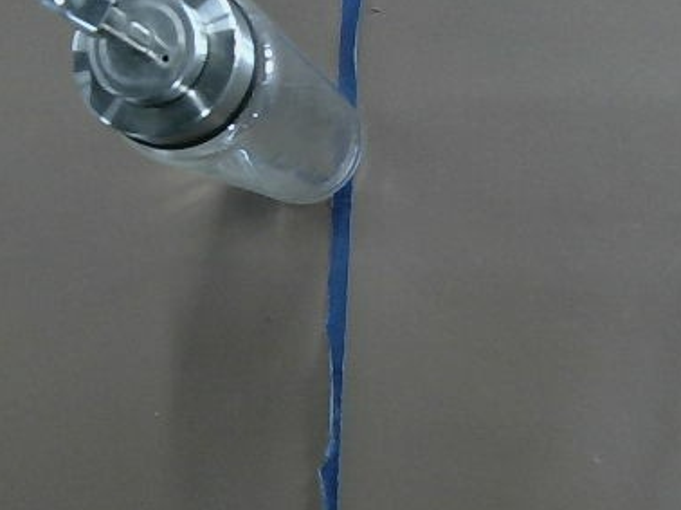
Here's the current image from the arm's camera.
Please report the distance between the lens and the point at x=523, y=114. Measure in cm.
38.4 centimetres

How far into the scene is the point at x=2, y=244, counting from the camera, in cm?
43.4 centimetres

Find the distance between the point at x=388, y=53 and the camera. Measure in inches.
15.6 inches

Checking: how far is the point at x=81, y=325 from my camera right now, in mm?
426 millimetres

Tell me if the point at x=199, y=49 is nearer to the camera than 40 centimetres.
yes

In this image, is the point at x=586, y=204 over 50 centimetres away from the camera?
no

